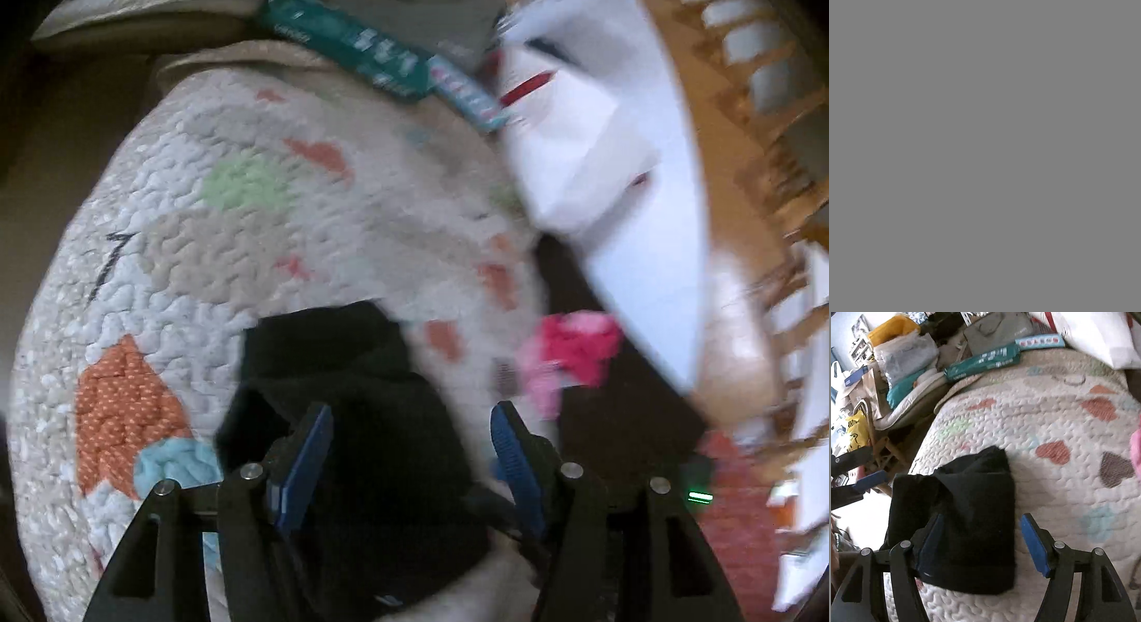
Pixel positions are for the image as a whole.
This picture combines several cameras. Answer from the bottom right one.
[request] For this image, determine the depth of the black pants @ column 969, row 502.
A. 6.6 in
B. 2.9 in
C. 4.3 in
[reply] A
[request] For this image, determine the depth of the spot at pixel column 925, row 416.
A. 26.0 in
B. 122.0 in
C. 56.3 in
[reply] A
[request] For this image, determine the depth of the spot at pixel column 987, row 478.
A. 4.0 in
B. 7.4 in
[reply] B
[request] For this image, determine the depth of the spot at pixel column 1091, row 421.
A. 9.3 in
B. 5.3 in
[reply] A
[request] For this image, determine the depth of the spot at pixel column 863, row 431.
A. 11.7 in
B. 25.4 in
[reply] B
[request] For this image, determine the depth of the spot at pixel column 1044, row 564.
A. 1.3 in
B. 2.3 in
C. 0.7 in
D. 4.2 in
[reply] B
